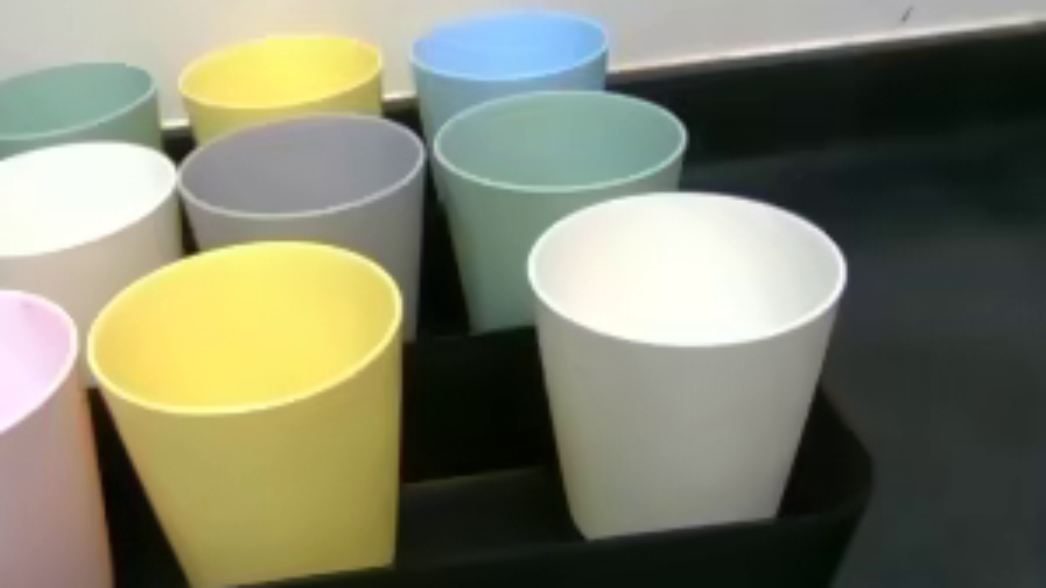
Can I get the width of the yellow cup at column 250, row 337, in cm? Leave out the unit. 6.4
